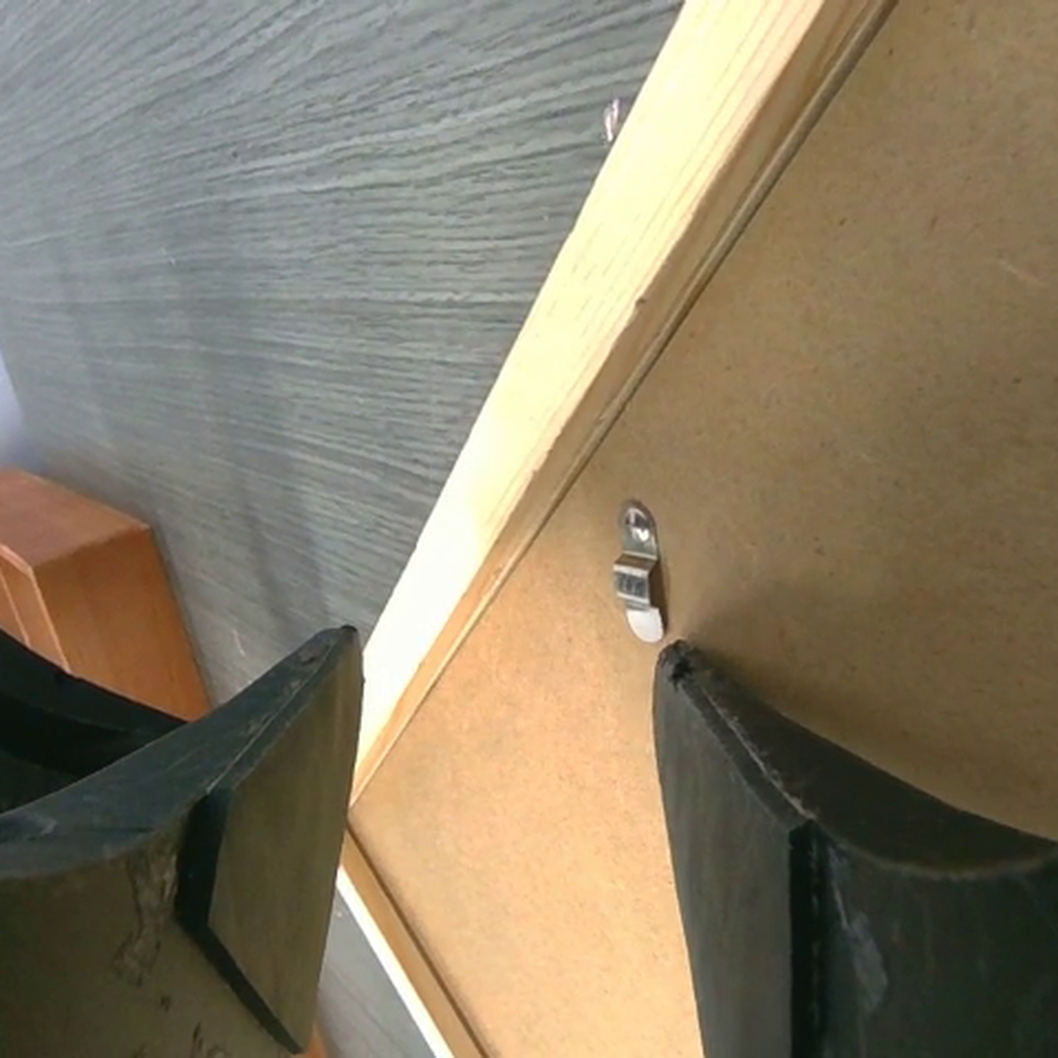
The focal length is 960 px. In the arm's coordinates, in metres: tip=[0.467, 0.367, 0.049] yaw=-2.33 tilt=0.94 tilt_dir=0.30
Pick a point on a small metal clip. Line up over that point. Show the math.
Small metal clip: pixel (635, 569)
Going straight down, the gripper lands at: (609, 608)
Offset right in the picture ≈ 0.007 m
Offset up in the picture ≈ 0.011 m
Picture right, in the arm's axes = (cos(yaw), sin(yaw)) = (cos(-2.33), sin(-2.33)) = (-0.688, -0.725)
Picture up, in the arm's axes = (-sin(yaw), cos(yaw)) = (0.725, -0.688)
Move = offset right × picture right + offset up × picture up = 0.007 × (-0.688, -0.725) + 0.011 × (0.725, -0.688) = (0.003, -0.013) m
Goal = tip + move = (0.467, 0.367) + (0.003, -0.013) = (0.470, 0.354) m
Length of the move = √(0.003² + (-0.013)²) = 0.013 m
Lined up to begin with (within 0.02 m)? 0.013 < 0.02, so yes
